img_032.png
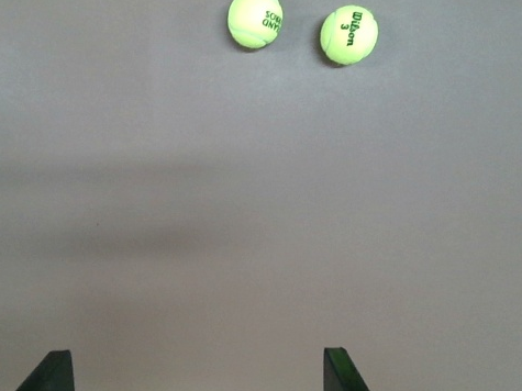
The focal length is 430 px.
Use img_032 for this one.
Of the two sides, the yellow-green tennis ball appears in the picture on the right.
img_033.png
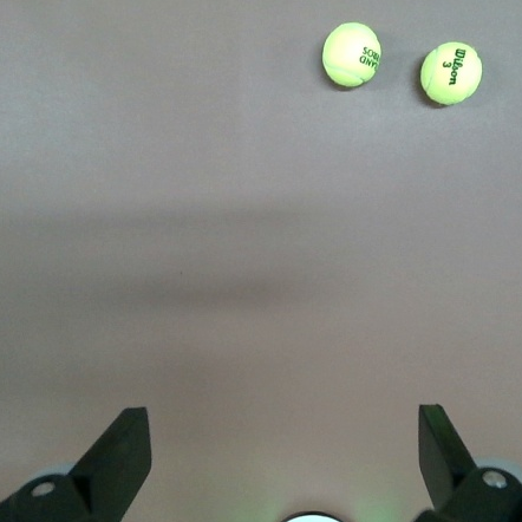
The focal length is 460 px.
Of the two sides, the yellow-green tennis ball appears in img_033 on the right.
